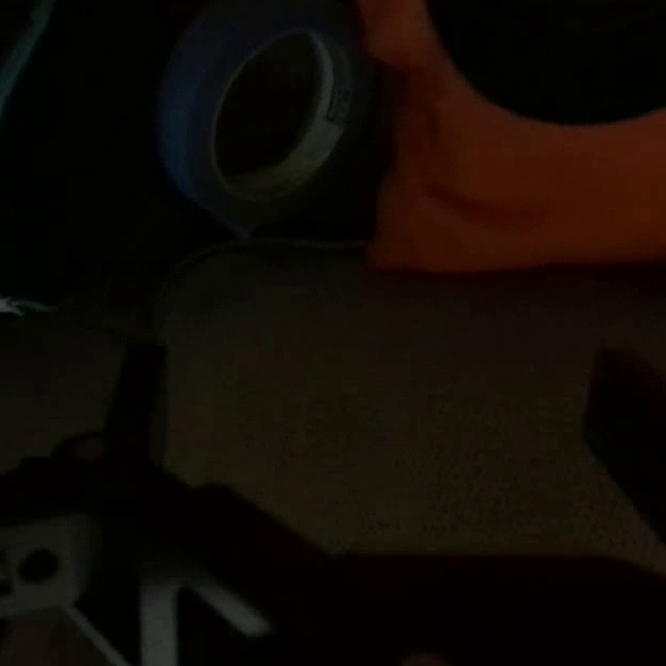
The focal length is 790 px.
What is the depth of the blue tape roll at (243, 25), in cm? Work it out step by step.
Physical span ~ 10.2 cm
Edges: (190, 197), (336, 2)
Apparent span = sqrt((336 - 190)**2 + (197 - 2)**2) = 244 px
Depth = focal length * physical span / apparent span = 790 * 10.2 / 244 = 33.0 cm
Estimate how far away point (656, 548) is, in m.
0.243
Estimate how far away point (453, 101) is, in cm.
27.3
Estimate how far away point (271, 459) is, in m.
0.313
